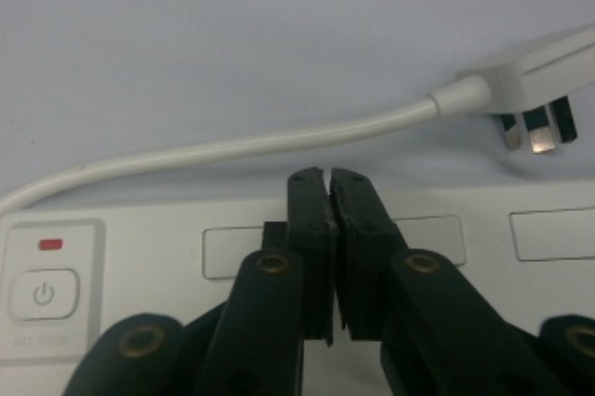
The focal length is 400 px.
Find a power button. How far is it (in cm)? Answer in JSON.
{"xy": [46, 289], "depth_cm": 10.9}
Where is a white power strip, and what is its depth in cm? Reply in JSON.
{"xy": [563, 249], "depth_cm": 10.9}
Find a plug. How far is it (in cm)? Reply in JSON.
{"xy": [541, 69], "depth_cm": 11.3}
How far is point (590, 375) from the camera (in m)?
0.050
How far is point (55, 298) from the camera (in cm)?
10.8
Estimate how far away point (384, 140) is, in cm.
14.6
